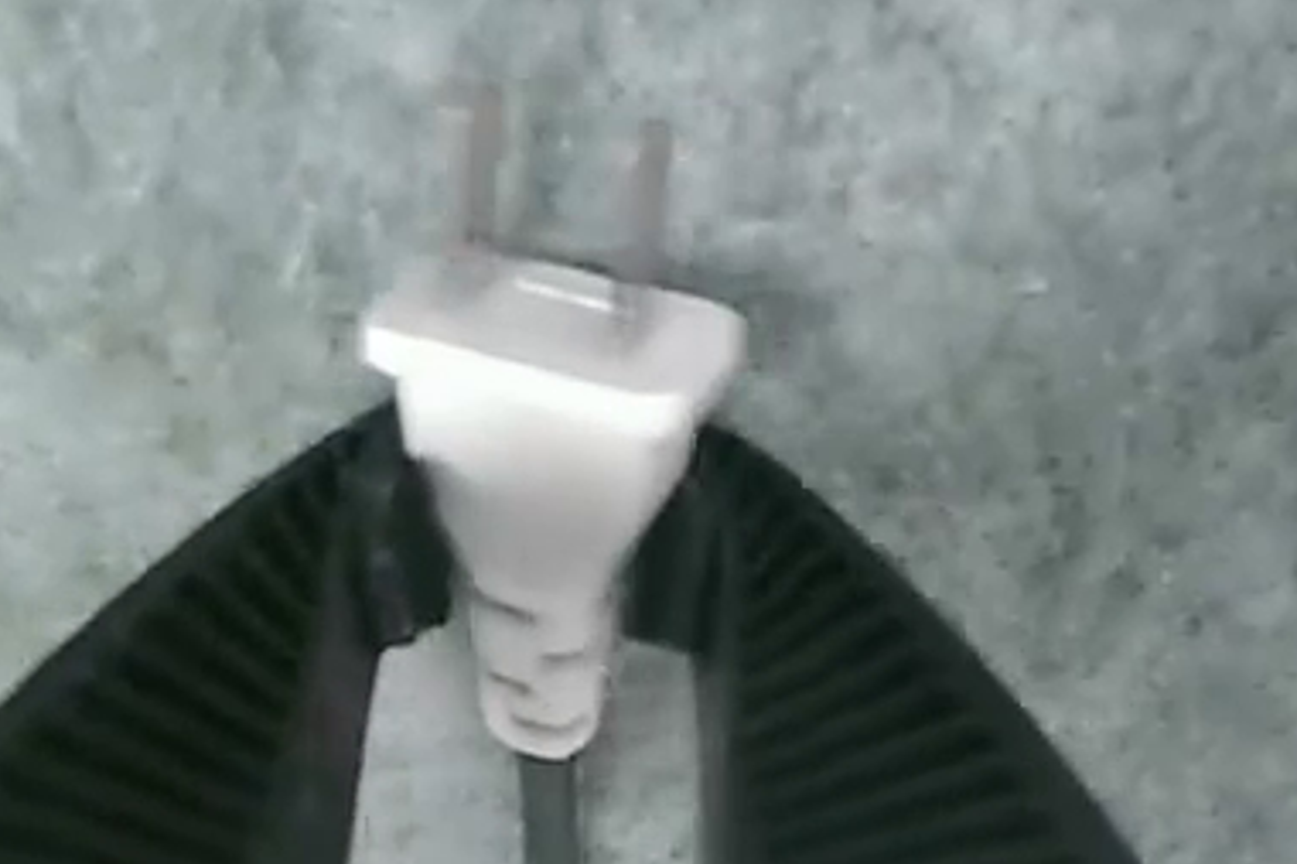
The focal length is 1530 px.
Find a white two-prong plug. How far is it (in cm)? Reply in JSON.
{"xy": [558, 387], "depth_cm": 10.4}
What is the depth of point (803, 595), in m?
0.10
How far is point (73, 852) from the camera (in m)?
0.08
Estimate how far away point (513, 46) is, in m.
0.11
